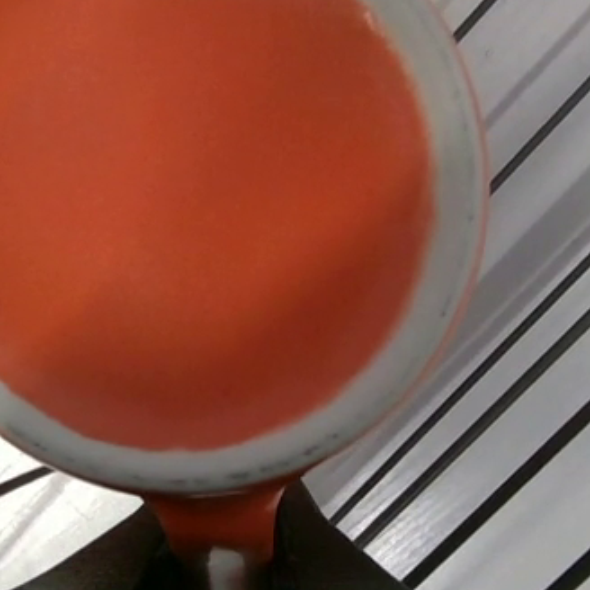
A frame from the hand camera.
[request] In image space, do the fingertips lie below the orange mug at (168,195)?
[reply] Yes.
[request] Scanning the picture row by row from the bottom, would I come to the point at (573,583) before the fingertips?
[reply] Yes.
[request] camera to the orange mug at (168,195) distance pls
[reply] Approximately 7.1 cm.
